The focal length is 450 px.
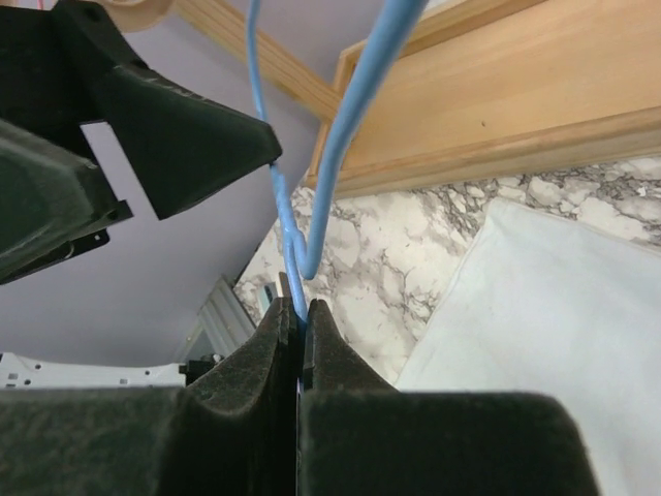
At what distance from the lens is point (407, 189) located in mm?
579

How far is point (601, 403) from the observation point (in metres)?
0.358

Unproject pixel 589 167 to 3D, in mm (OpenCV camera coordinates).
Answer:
(246, -76, 429)

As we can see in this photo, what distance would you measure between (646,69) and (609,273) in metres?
0.197

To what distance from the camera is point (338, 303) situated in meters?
0.599

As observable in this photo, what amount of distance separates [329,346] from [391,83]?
25.09 inches

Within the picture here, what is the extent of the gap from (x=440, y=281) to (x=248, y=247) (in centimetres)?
42.6

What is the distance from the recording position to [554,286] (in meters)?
0.414

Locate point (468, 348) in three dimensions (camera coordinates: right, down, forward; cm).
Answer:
(13.8, 10.1, 45.0)

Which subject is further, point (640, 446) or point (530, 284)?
point (530, 284)

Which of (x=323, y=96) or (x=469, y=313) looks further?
(x=323, y=96)

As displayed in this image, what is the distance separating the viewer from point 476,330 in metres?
0.451

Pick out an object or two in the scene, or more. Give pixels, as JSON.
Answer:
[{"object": "hanger", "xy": [336, 145]}]

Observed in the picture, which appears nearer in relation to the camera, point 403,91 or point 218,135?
point 218,135

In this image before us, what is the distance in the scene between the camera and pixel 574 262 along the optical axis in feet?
1.342

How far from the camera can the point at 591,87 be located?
450mm

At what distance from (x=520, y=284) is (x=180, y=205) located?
0.354 metres

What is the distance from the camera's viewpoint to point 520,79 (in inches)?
20.16
